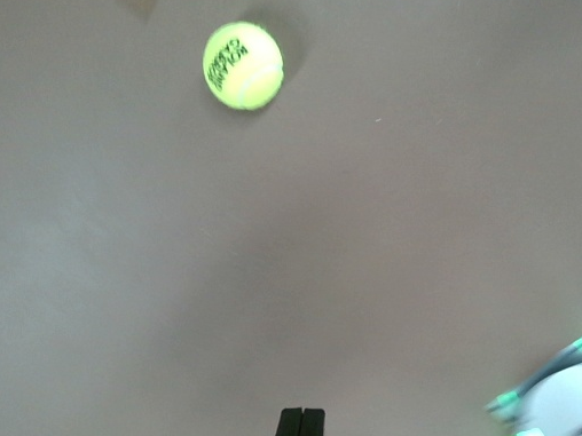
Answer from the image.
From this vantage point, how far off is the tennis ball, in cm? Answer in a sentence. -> Looking through the camera, the tennis ball is about 35.4 cm away.
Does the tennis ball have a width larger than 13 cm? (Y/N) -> N.
